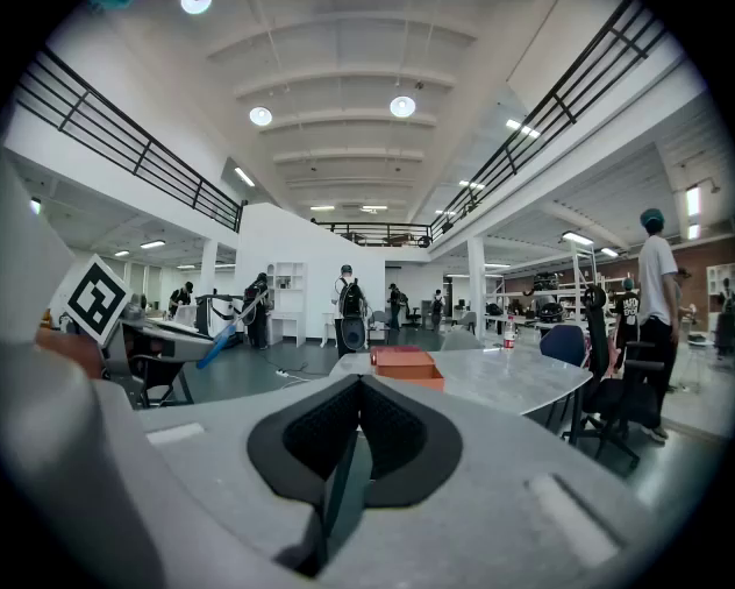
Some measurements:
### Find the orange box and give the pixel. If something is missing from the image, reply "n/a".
(405, 363)

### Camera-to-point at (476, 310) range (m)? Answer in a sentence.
The distance between the lens and the point at (476, 310) is 3.24 m.

